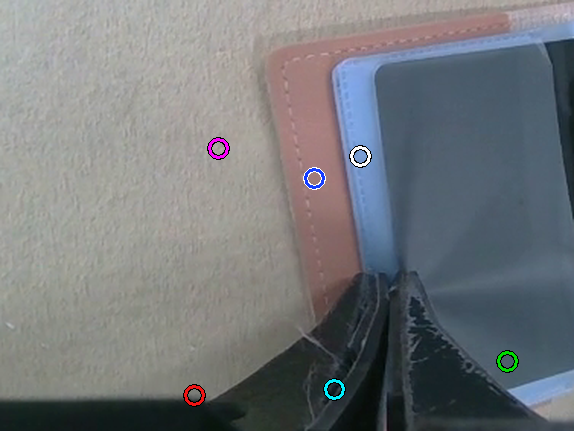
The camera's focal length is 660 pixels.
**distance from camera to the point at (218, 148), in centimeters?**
14.6 centimetres

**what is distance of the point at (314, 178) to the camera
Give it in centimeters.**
15.0 centimetres

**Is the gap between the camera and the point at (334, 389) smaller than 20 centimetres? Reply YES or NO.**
YES

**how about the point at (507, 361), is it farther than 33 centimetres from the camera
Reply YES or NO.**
NO

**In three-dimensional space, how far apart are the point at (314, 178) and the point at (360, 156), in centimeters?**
1.2 centimetres

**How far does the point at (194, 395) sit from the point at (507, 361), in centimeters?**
7.7 centimetres

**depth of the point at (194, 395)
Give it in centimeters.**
15.7 centimetres

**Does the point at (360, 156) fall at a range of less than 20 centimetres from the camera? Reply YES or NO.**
YES

